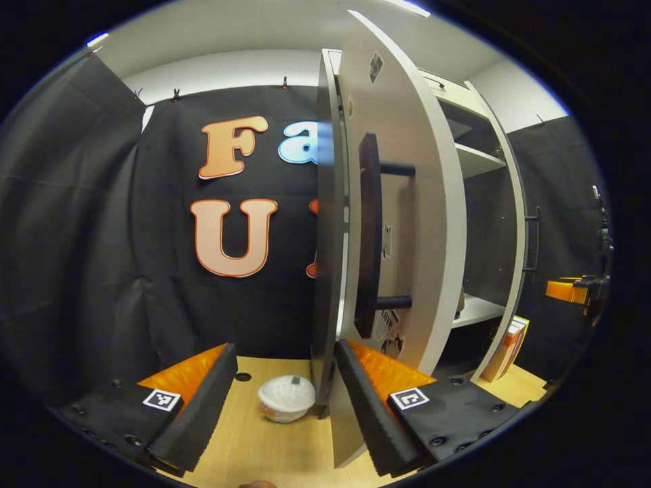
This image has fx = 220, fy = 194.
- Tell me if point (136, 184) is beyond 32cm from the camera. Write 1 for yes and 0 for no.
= 1
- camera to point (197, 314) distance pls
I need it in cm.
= 62.0
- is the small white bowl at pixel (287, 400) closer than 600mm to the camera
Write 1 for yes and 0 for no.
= 1
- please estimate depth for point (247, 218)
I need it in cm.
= 63.0
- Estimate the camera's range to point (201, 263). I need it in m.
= 0.611
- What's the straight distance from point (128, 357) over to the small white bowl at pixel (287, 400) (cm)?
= 59.0
